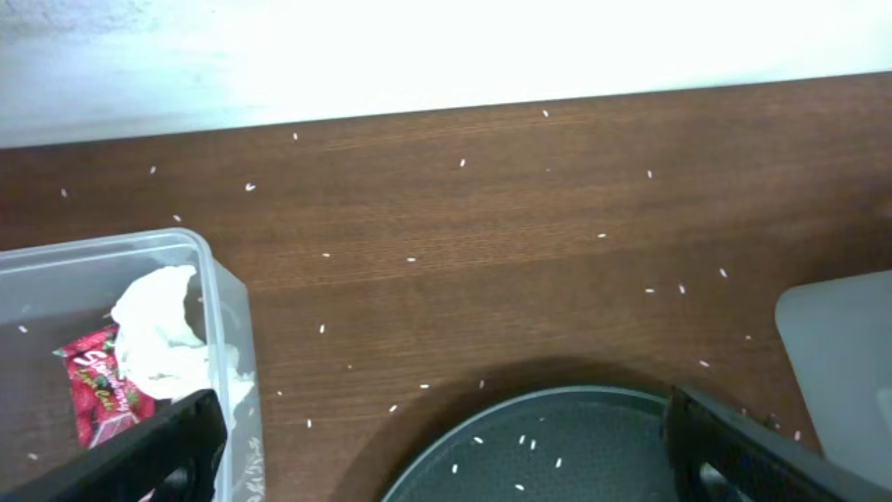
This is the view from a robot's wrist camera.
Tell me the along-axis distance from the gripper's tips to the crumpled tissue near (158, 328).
~17cm
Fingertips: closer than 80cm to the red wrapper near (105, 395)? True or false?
true
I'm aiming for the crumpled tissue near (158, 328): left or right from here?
left
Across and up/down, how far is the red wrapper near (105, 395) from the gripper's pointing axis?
left: 24cm / down: 16cm
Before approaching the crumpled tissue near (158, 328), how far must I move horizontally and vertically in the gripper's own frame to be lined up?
left: 19cm / down: 10cm
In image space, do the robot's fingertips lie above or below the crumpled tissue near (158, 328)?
below
